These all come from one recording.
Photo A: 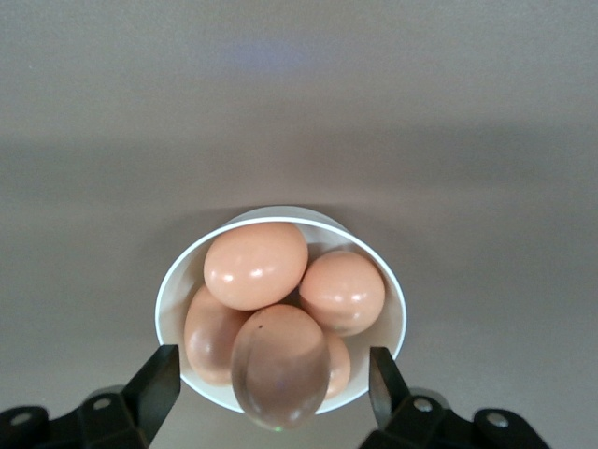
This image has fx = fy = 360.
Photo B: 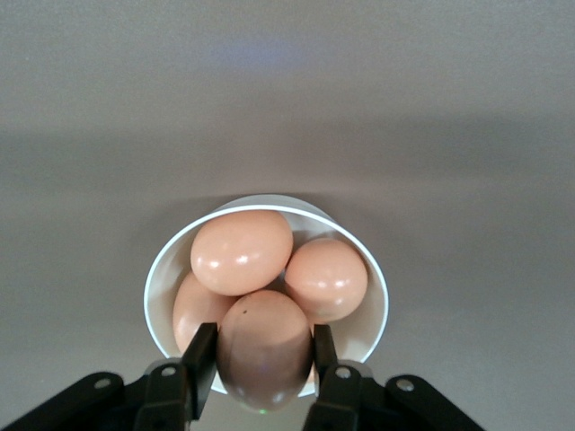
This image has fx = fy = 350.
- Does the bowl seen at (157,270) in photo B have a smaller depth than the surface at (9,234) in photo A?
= Yes.
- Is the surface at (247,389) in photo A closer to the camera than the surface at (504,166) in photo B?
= Yes.
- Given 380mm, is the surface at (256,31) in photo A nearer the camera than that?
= Yes.
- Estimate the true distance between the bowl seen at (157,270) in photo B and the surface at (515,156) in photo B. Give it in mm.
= 192
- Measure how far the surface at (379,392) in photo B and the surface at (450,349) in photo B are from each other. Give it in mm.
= 150
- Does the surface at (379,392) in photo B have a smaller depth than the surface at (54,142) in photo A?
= Yes.
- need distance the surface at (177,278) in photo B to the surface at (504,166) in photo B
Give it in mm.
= 185
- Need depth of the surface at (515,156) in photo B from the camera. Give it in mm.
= 183
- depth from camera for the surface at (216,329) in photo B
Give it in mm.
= 154
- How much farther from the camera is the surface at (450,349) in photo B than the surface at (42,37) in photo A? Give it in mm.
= 73
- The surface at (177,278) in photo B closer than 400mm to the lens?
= Yes.
